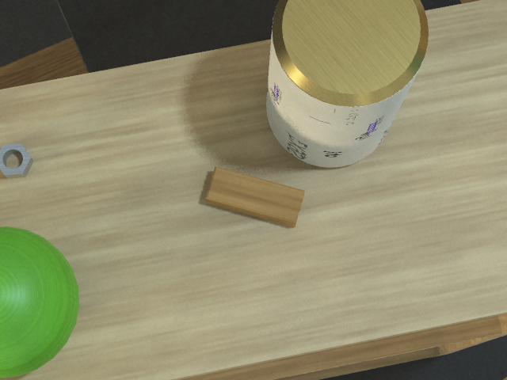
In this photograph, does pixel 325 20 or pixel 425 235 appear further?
pixel 425 235

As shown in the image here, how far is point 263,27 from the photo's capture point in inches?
44.56

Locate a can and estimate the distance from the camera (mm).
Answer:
(341, 74), 459 mm

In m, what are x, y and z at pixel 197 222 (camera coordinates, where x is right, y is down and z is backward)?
(-0.029, 0.016, -0.569)

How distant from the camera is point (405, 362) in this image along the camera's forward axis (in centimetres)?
119.1

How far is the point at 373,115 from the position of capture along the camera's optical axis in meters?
0.48

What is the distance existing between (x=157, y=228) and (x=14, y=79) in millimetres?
734

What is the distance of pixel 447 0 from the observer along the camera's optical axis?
126.7 centimetres

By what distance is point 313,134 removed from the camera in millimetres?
514

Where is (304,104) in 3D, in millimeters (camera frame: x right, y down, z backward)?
(22, -37, -478)

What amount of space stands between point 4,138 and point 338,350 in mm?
382

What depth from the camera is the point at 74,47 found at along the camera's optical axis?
126.1cm

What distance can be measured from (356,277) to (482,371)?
67.3 cm

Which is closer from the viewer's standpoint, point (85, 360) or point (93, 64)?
point (85, 360)

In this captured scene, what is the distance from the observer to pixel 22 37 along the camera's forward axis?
207.0 cm

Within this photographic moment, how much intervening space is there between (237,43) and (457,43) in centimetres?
55.8

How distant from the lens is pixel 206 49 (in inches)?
42.94

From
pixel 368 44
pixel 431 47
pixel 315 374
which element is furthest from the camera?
pixel 315 374
